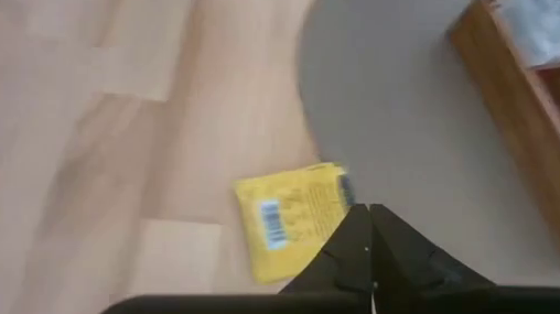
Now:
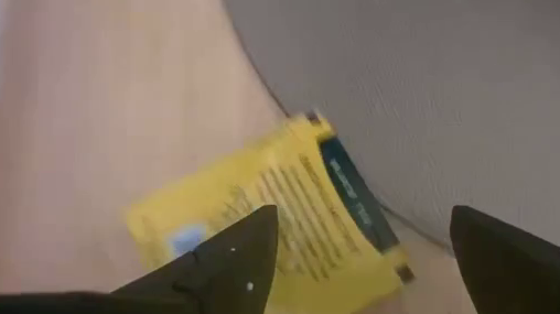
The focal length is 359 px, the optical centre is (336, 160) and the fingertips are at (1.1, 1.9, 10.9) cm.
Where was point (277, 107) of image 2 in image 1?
[318, 154]
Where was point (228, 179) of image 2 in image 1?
[293, 182]
